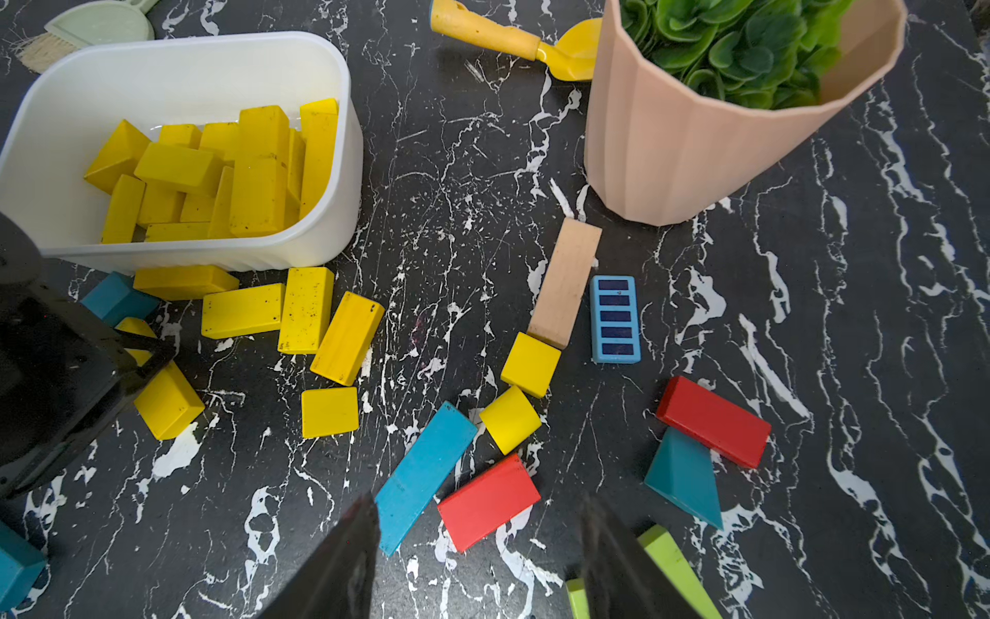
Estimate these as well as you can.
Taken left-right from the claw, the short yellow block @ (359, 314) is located 9.1 centimeters to the left.
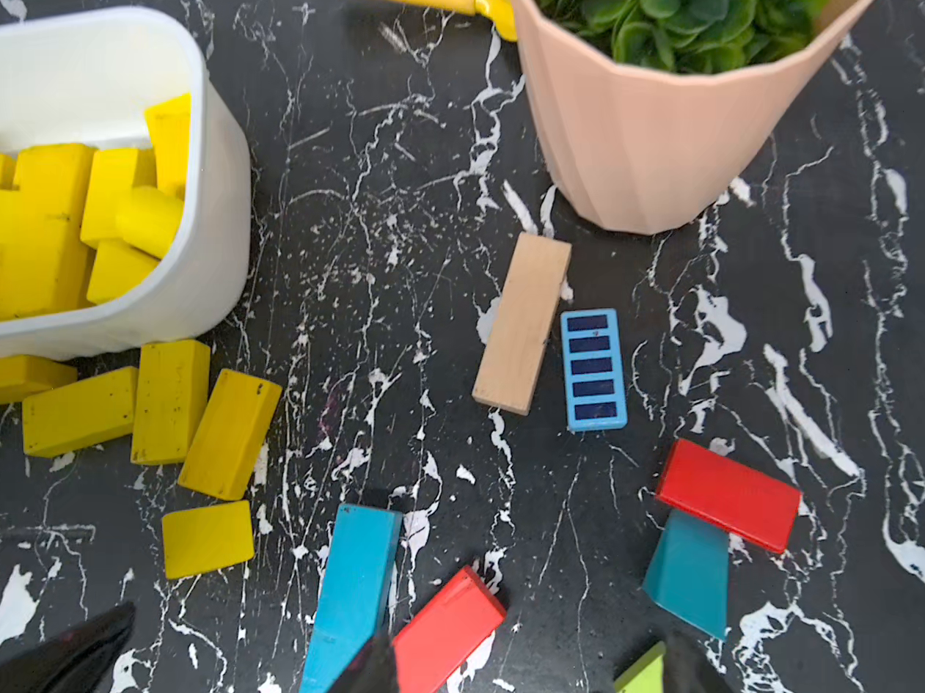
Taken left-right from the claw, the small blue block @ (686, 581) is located 6.6 centimeters to the right.
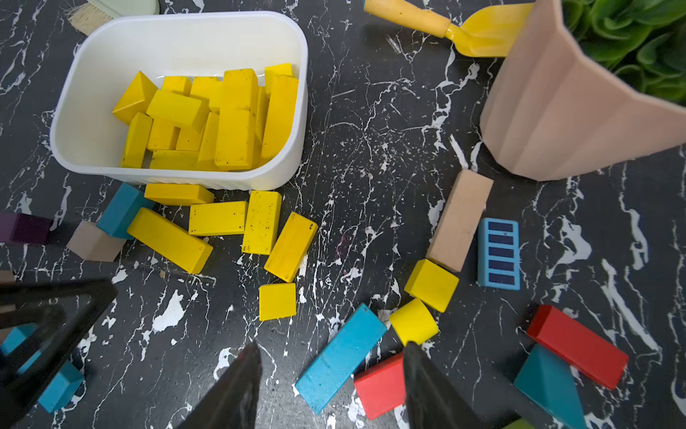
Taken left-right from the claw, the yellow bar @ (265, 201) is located 7.1 centimeters to the left.
